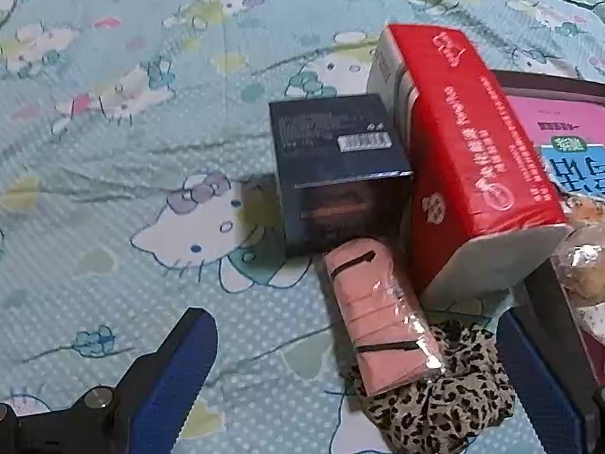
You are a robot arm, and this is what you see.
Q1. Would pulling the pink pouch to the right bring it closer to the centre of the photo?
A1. no

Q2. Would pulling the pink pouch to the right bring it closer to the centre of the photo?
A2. no

